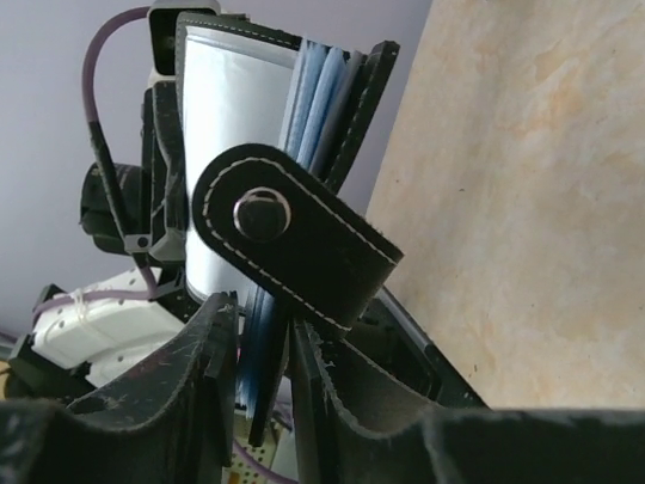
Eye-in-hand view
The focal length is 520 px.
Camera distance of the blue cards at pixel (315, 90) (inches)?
4.5 in
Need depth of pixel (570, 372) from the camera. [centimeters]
30.8 cm
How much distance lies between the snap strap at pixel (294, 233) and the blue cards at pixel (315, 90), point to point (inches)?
1.3 in
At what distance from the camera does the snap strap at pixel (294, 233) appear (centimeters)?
11.0 cm
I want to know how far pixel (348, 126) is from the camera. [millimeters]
120 mm
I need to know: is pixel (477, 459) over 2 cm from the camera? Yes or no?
yes
